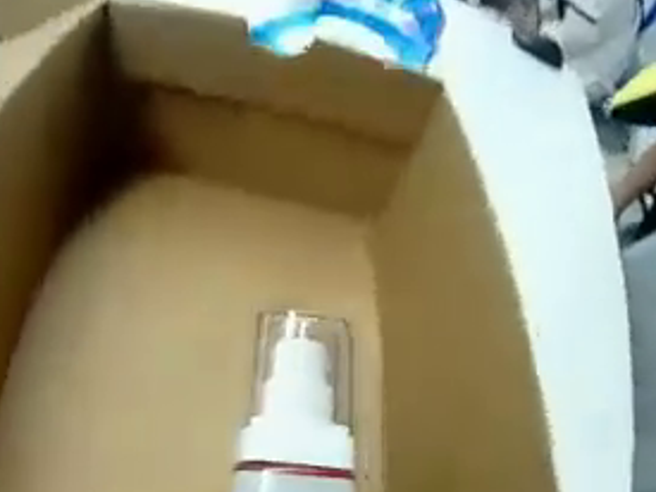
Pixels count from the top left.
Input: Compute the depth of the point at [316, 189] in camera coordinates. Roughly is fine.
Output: Roughly 25cm.
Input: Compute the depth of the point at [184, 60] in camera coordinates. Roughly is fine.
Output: Roughly 20cm.
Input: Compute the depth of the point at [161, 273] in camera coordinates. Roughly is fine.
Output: Roughly 20cm.
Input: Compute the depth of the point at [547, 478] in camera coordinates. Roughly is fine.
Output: Roughly 10cm.
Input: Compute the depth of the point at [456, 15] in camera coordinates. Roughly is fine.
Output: Roughly 67cm.
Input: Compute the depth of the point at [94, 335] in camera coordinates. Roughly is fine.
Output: Roughly 17cm.
